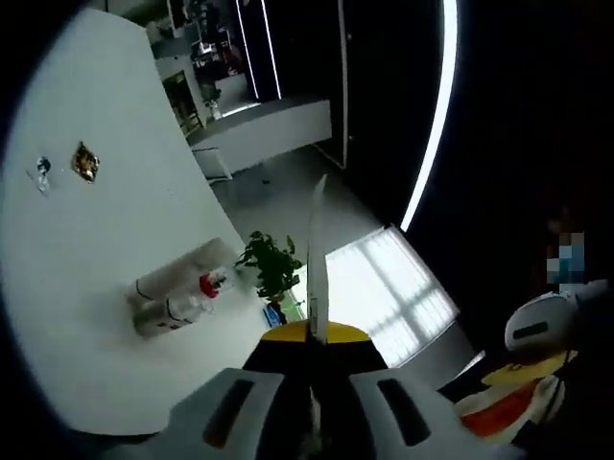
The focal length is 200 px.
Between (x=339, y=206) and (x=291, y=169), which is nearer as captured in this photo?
(x=339, y=206)

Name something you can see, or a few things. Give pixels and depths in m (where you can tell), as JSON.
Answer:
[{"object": "potted plant", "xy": [269, 264], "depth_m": 0.966}, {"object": "table", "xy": [86, 249]}, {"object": "red-capped bottle", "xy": [178, 311], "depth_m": 0.200}]

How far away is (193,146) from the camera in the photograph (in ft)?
7.391

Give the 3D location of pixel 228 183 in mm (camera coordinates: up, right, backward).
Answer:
(891, -1576, -3606)

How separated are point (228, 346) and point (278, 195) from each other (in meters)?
3.101

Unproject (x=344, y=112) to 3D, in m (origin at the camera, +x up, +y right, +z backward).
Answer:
(1.822, 0.531, -2.741)

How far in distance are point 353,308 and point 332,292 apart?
0.337m

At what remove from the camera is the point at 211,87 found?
8.394 feet

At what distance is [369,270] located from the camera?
2595mm

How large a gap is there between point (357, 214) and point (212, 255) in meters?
3.059

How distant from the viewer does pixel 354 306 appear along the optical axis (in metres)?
2.347

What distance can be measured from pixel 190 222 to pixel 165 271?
18.69 inches

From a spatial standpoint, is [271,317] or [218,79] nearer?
[271,317]

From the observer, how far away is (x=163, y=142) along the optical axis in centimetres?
54.8

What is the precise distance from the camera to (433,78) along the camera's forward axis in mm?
1477

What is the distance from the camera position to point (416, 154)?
7.430ft

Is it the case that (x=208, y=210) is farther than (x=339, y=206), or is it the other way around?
(x=339, y=206)

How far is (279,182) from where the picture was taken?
356.9 centimetres
